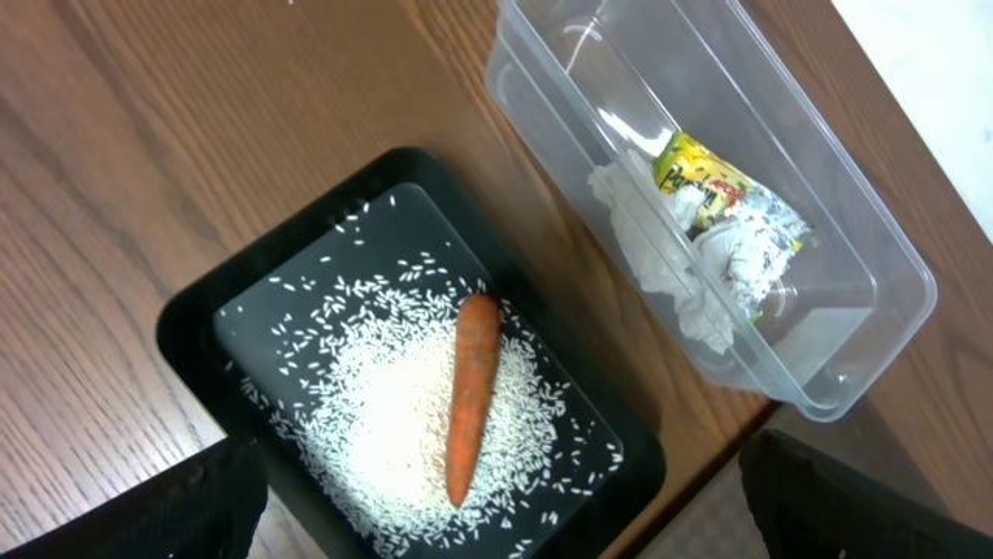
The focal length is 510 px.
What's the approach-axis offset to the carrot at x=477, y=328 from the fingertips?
The approach depth from the fingertips to the carrot is about 19.7 cm.
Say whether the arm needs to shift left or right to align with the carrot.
To center on the carrot, the arm must translate left.
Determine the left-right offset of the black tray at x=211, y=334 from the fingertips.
Measured left/right from the fingertips, the black tray sits 17.4 cm to the left.
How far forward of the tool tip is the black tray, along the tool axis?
Along where the gripper points, the separation between its tips and the black tray is 18.5 cm.
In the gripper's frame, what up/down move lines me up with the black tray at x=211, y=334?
The up/down offset of the black tray at x=211, y=334 from the tool axis, in the gripper's own frame, is 9.0 cm down.
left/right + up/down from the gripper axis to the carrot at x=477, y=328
Aligning the claw with the carrot at x=477, y=328 in the tool frame takes 1.4 cm to the left and 9.2 cm down.
